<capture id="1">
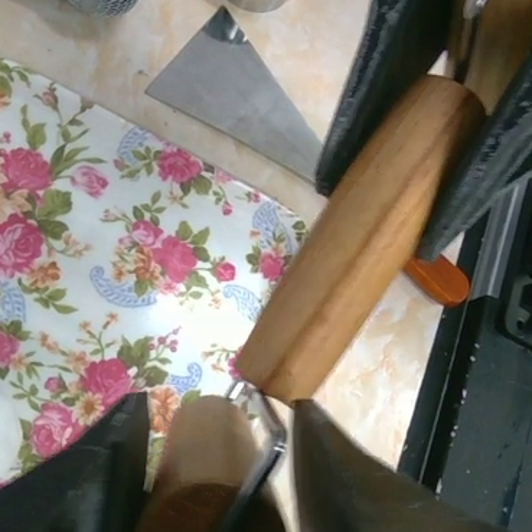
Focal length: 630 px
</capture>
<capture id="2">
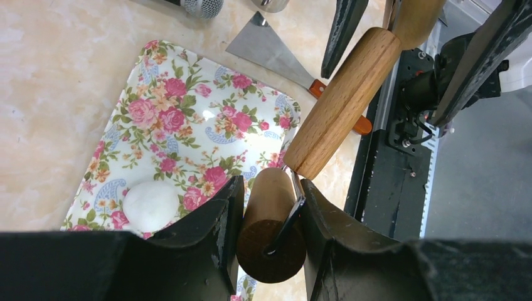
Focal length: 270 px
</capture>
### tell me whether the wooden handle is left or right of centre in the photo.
right

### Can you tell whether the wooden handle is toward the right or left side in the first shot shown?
right

